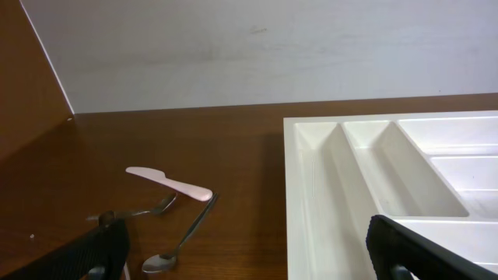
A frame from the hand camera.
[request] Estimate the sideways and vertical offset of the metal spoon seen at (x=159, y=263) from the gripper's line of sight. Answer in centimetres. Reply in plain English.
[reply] 9.5 cm left and 16.3 cm down to line up with the metal spoon seen at (x=159, y=263).
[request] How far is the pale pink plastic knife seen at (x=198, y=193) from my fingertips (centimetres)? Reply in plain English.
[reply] roughly 27.8 cm
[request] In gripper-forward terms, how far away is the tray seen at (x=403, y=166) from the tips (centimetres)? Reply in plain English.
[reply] The tray seen at (x=403, y=166) is 22.8 cm ahead.
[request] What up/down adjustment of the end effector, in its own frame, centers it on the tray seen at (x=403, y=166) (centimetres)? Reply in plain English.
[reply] The gripper's vertical error to the tray seen at (x=403, y=166), expressed in its own frame, is 11.5 cm down.
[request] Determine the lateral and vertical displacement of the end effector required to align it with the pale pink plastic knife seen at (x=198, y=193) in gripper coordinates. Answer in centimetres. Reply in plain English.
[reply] To line the gripper up with the pale pink plastic knife seen at (x=198, y=193) in its own frame, it should move 7.4 cm left and 15.4 cm down.
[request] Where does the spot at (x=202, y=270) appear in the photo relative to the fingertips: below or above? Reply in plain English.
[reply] In the photo, the spot at (x=202, y=270) is below the fingertips.
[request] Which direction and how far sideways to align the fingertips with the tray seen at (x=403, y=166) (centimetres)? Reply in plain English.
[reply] Just about 21.5 cm right.
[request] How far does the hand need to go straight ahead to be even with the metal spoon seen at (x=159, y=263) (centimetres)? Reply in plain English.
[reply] Looks like 11.1 cm.
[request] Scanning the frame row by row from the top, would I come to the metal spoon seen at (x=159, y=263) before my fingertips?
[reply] No.
